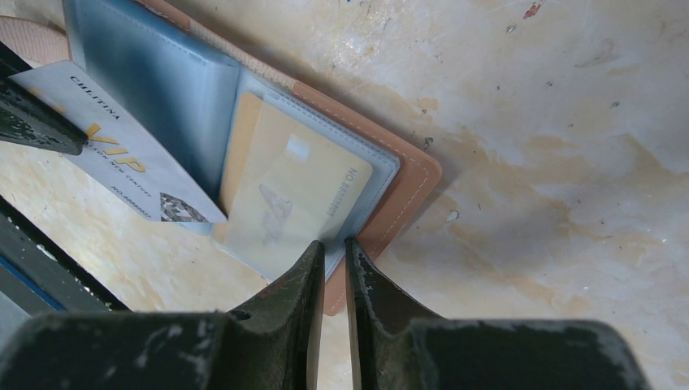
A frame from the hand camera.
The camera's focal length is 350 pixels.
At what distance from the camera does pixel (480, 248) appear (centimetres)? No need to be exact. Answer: 13 cm from the camera.
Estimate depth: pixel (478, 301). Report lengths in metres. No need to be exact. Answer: Roughly 0.15 m.
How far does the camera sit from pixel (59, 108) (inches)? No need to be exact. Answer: Roughly 5 in.
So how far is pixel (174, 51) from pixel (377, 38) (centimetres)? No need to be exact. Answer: Estimated: 7 cm.
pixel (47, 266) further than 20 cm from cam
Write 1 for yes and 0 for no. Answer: 1
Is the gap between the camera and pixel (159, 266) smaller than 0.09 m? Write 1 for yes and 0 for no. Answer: 0
